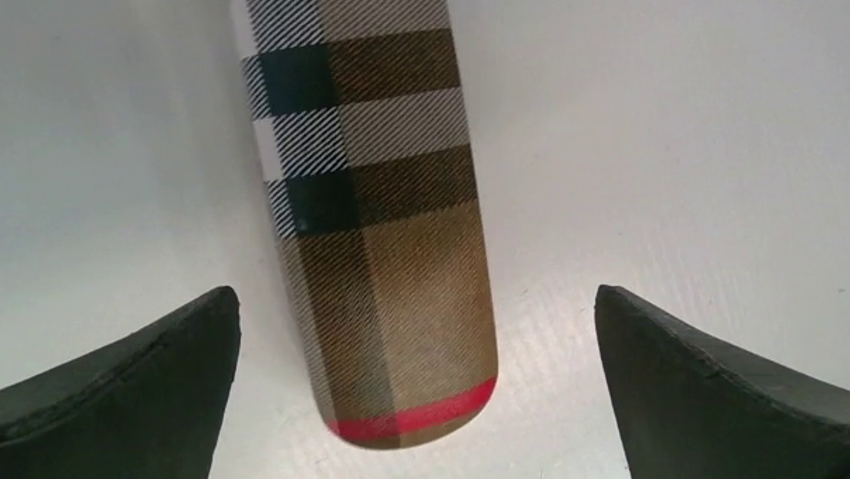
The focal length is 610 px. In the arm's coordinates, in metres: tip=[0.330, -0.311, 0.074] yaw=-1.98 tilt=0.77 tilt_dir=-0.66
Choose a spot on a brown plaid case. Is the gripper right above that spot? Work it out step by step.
Brown plaid case: at (339, 13)
Where the gripper would land: (400, 282)
Error right in the image: about -0.015 m
Error up in the image: about 0.072 m
Image right, in the arm's axes = (cos(yaw), sin(yaw)) = (cos(-1.98), sin(-1.98)) = (-0.398, -0.917)
Image up, in the arm's axes = (-sin(yaw), cos(yaw)) = (0.917, -0.398)
Move = error right * image right + error up * image up = -0.015 * (-0.398, -0.917) + 0.072 * (0.917, -0.398) = (0.072, -0.015) m
Target = tip + move = (0.330, -0.311) + (0.072, -0.015) = (0.402, -0.326) m
Length of the move = sqrt(0.072^2 + (-0.015)^2) = 0.074 m
Lined up (within 0.02 m)? 0.074 >= 0.02, so no
